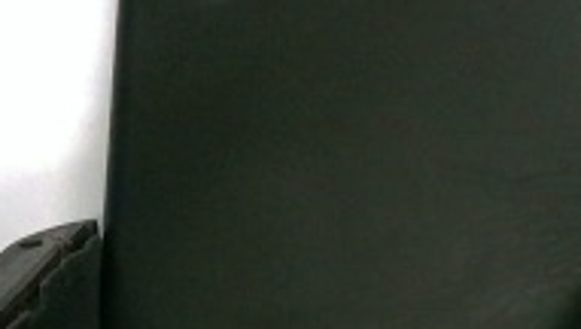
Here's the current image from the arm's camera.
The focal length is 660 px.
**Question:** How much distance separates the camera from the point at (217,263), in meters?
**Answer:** 0.099 meters

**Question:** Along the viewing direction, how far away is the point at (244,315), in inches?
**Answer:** 3.8 inches

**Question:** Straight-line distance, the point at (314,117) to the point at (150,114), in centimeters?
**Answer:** 2.8 centimeters

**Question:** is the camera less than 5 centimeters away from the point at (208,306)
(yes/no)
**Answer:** No

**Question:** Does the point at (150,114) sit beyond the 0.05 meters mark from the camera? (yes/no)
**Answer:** Yes

